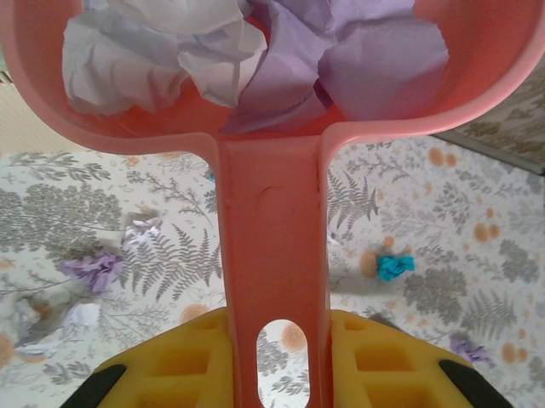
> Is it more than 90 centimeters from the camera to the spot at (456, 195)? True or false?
False.
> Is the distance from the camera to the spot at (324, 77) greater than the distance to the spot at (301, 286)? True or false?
True.
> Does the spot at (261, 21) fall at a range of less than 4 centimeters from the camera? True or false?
False.
